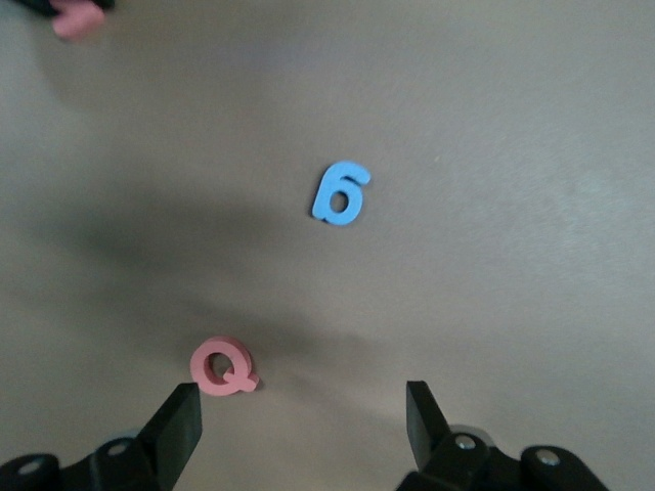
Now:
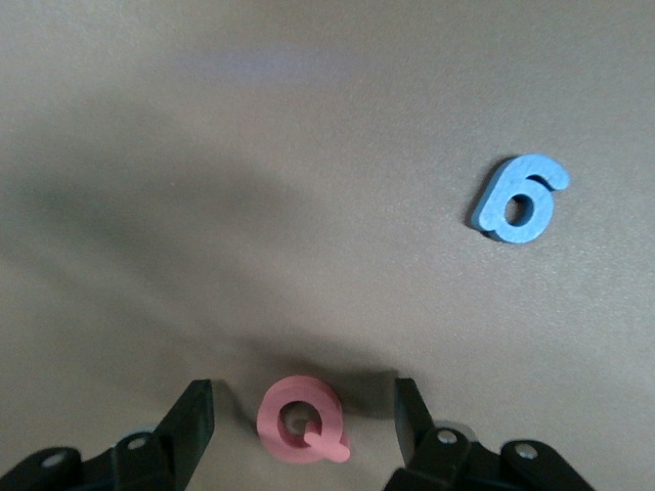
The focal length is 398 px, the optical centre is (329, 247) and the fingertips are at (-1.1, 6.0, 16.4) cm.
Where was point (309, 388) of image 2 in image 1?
[221, 342]
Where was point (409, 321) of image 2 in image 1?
[281, 287]
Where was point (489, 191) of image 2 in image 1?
[317, 191]
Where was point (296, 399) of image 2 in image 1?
[213, 351]
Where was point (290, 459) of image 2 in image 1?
[215, 393]
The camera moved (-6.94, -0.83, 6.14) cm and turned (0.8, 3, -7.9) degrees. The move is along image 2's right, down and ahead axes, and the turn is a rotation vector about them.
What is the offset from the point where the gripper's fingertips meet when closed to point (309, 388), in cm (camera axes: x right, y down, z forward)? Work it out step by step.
In image 1: (221, 342)
Lens distortion: small
With the camera's turn undone = (221, 342) rotated by (-0.8, -3, 7.9) degrees = (185, 332)
Shift in x = 185 - 309 = -124 px
Pixels from centre = 185 - 329 = -144 px
Depth = (focal length * move right - pixels from centre * move ahead) / shift = (398 * (-6.94) - (-144) * 6.14) / (-124) = (-2762.12 - (-884.16)) / (-124) = -1877.96 / (-124) = 15.1 cm
Right of the camera = (x - centre x) * depth / focal length = (309 - 329) * 15.1 / 398 = -0.8 cm
Down from the camera = (y - centre y) * depth / focal length = (388 - 247) * 15.1 / 398 = 5.3 cm
From the fingertips = (right, down, depth) - fingertips = (-0.8, 5.3, 15.1) - (-1.1, 6.0, 16.4) = (0.3, -0.7, -1.3) cm
Is that point where the fingertips would close? yes
